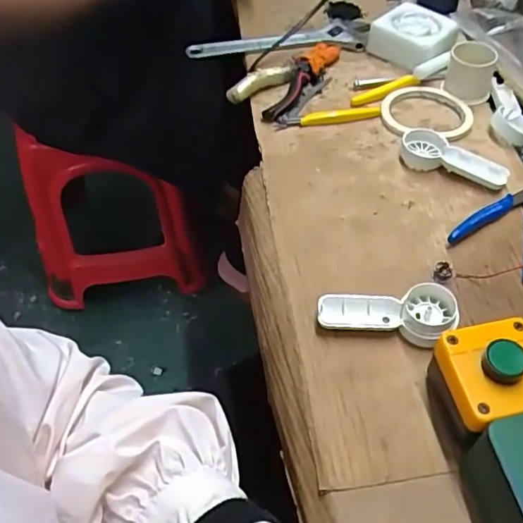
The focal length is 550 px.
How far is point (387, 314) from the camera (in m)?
0.433
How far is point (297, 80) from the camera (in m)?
0.637
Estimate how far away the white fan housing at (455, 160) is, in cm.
56.4
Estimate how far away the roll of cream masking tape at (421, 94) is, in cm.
62.2
